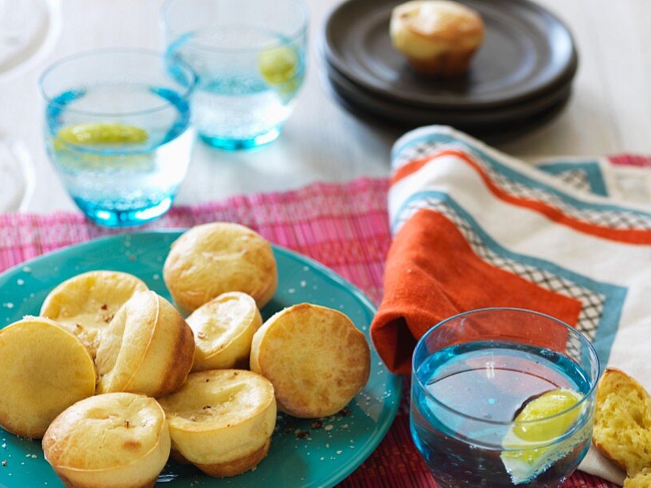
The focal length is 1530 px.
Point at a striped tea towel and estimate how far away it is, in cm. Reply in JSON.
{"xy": [591, 283], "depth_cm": 87.8}
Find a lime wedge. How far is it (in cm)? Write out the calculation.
Location: (539, 431)
Opposite edges: (511, 477), (568, 390)
Size in pixels = √((568 − 511)² + (477 − 390)²) = 104 px
Physical size ≈ 4.7 cm
Distance = focal length × physical size ÷ size in pixels = 1530 × 4.7 ÷ 104 = 69.1 cm
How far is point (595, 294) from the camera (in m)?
0.870
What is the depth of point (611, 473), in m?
0.755
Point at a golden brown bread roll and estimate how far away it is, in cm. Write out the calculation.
Location: (109, 448)
Opposite edges: (46, 460), (167, 434)
Size in pixels = √((167 − 46)² + (460 − 434)²) = 124 px
Physical size ≈ 5.6 cm
Distance = focal length × physical size ÷ size in pixels = 1530 × 5.6 ÷ 124 = 69.1 cm
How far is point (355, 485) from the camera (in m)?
0.755
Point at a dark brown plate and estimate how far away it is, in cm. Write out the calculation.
Location: (443, 113)
Opposite edges: (328, 83), (564, 103)
Size in pixels = √((564 − 328)² + (103 − 83)²) = 237 px
Physical size ≈ 15.3 cm
Distance = focal length × physical size ÷ size in pixels = 1530 × 15.3 ÷ 237 = 98.8 cm
